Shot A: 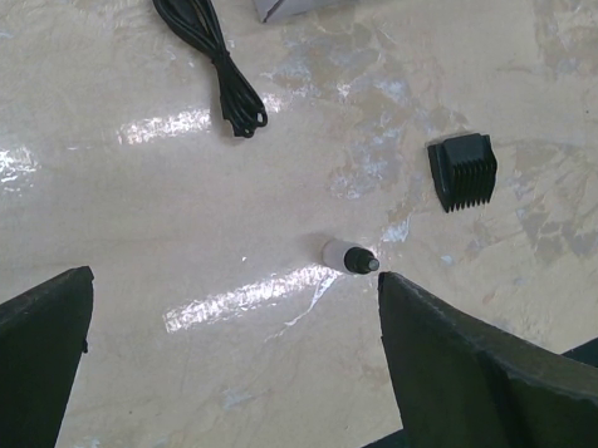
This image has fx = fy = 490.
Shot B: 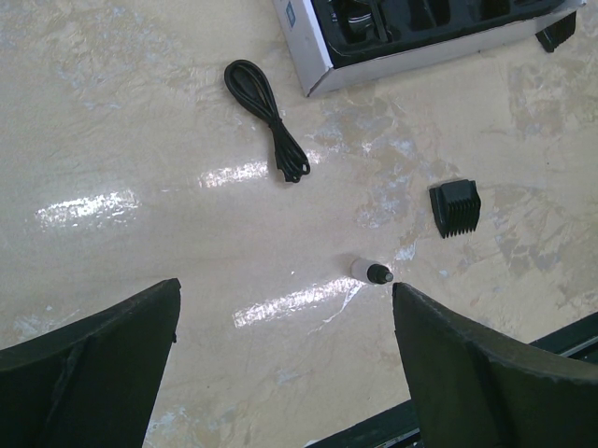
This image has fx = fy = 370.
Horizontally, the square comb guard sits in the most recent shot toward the right.
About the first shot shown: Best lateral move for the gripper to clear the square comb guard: left.
